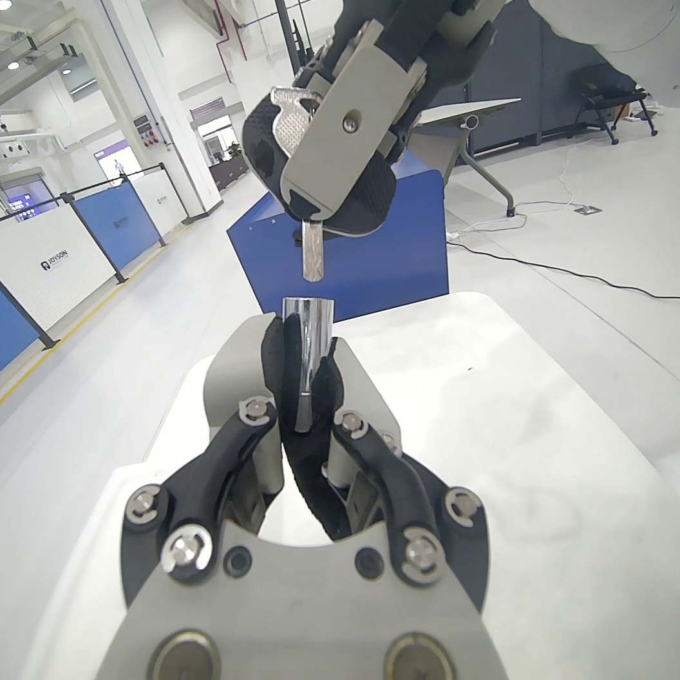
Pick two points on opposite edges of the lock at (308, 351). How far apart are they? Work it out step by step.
Real size ≈ 4.9 cm
Opposite edges: (308, 297), (308, 431)
Size in pixels = 431 - 297 = 134 px
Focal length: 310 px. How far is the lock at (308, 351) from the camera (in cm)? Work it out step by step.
Depth = focal length * real size / size in pixels = 310 * 4.9 / 134 = 11.3 cm
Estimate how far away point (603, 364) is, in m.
1.024
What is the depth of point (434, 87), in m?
0.095
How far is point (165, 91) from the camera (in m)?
4.605
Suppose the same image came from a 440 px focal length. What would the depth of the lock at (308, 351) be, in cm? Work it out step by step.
Depth = focal length * real size / size in pixels = 440 * 4.9 / 134 = 16.1 cm
